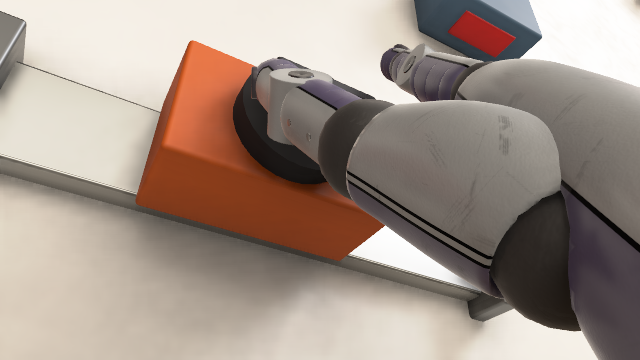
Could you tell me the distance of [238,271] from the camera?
231 millimetres

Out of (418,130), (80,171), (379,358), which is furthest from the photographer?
(379,358)

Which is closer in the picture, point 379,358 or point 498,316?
point 379,358

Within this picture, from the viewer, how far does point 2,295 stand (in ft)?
0.589

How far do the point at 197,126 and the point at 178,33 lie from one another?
0.415 feet

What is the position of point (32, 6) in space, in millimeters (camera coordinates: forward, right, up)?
(251, -144, 87)

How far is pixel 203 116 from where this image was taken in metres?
0.193

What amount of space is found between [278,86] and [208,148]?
0.184 ft

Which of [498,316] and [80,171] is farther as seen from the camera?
[498,316]

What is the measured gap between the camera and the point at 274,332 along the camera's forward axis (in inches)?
8.80

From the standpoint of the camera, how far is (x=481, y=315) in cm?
28.4

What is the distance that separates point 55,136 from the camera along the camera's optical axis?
208 mm

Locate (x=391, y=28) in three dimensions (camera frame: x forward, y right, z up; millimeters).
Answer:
(417, 59, 126)

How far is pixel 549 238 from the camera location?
75 mm

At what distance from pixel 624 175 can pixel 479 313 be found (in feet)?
0.768

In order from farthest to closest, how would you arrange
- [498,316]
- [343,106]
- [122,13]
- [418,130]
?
[498,316] → [122,13] → [343,106] → [418,130]

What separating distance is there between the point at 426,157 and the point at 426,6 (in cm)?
38.0

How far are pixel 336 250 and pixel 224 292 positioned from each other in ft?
0.179

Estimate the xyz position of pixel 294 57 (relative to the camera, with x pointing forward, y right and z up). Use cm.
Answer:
(33.3, -1.7, 8.1)

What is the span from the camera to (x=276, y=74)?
14.5 centimetres

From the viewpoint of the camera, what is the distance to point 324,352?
0.231 metres

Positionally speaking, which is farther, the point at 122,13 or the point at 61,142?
the point at 122,13

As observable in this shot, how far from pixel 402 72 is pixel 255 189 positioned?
0.072m
